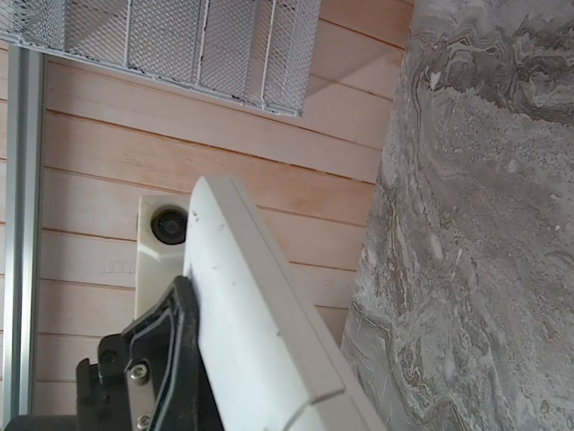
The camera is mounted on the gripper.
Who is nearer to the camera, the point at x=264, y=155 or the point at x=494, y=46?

It looks like the point at x=494, y=46 is nearer.

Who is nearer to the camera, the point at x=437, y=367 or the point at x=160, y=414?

It looks like the point at x=160, y=414 is nearer.

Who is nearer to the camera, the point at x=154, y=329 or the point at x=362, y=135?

It looks like the point at x=154, y=329 is nearer.

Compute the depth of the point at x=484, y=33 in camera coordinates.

About 15.4 inches from the camera.

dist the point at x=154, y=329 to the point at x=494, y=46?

The distance is about 14.2 inches.

